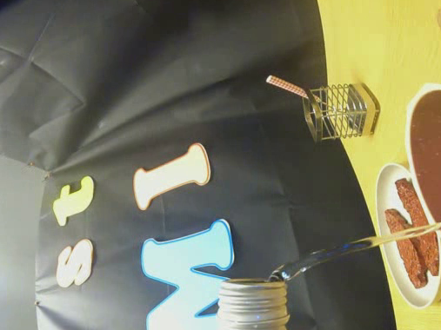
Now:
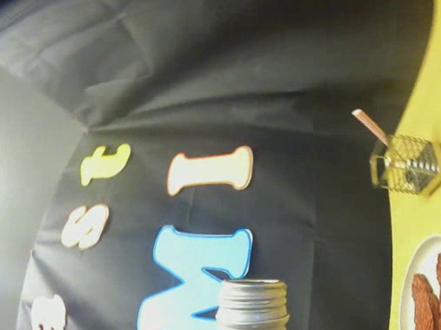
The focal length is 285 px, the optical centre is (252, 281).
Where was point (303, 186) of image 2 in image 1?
[259, 164]
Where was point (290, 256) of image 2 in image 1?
[270, 231]
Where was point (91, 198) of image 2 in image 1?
[72, 236]
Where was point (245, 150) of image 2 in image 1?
[197, 147]
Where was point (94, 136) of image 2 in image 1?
[56, 178]
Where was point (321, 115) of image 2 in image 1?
[259, 94]
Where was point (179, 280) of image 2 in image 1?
[174, 287]
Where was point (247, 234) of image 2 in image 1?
[223, 223]
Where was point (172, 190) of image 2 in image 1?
[143, 205]
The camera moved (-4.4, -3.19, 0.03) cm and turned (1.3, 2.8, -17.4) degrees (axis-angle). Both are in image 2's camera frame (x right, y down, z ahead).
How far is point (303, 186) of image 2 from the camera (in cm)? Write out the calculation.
Match in image 1: (259, 164)
Lens distortion: too large to triangulate
Estimated depth: about 68.5 cm
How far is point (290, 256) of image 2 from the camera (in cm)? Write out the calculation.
Match in image 1: (270, 231)
Lens distortion: too large to triangulate
Estimated depth: about 63.7 cm
